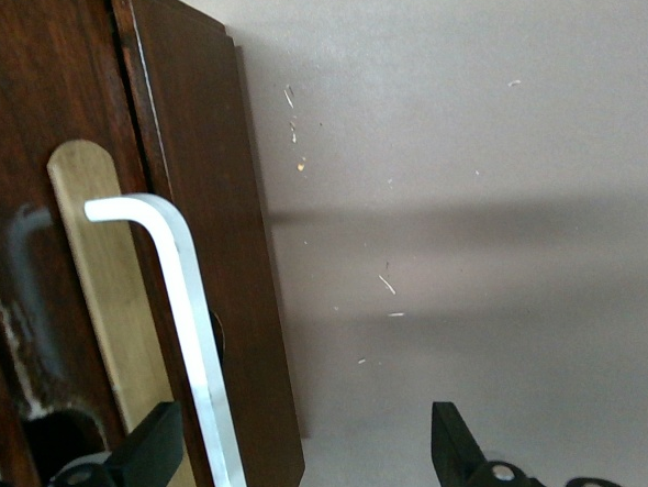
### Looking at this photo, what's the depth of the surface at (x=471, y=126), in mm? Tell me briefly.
Approximately 263 millimeters.

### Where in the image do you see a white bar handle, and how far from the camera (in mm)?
(x=189, y=302), 152 millimeters

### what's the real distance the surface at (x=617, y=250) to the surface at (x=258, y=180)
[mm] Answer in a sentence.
My estimate is 239 millimeters.

